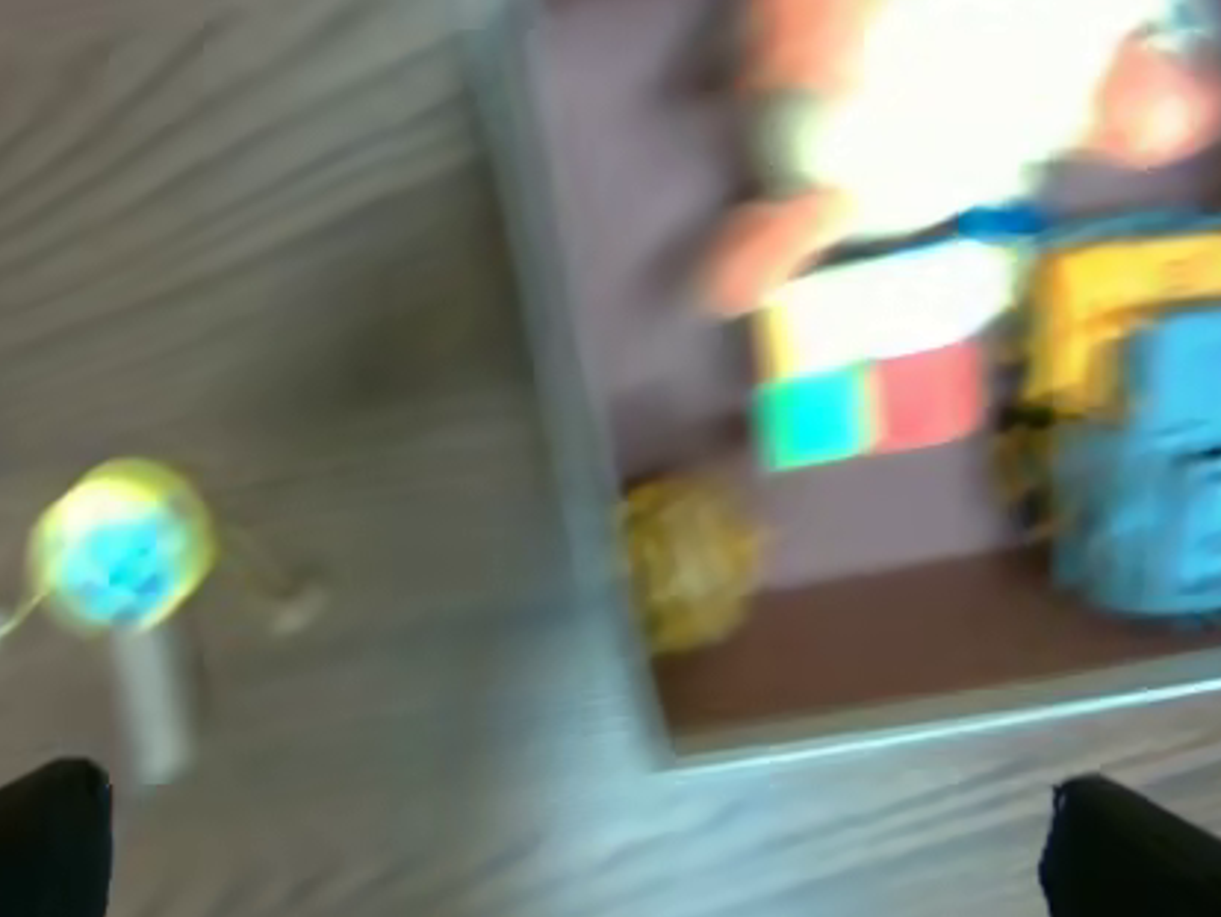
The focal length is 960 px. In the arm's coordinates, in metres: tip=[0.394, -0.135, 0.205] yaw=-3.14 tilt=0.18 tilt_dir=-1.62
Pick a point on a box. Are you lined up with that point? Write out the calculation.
Box: at (912, 641)
Going straight down, the gripper lands at: (574, 467)
Error right in the image: about 0.096 m
Error up in the image: about -0.060 m
Image right, in the arm's axes = (cos(yaw), sin(yaw)) = (cos(-3.14), sin(-3.14)) = (-1.000, -0.002)
Image up, in the arm's axes = (-sin(yaw), cos(yaw)) = (0.002, -1.000)
Move = error right * image right + error up * image up = 0.096 * (-1.000, -0.002) + (-0.060) * (0.002, -1.000) = (-0.096, 0.060) m
Goal = tip + move = (0.394, -0.135) + (-0.096, 0.060) = (0.298, -0.075) m
Length of the move = sqrt((-0.096)^2 + 0.060^2) = 0.113 m
Lined up (within 0.02 m)? 0.113 >= 0.02, so no
